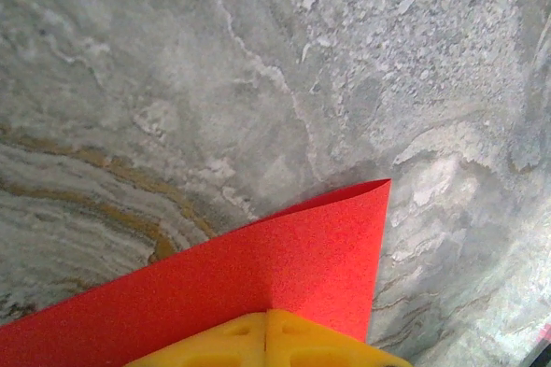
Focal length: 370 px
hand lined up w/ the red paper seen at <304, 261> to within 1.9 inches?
Yes

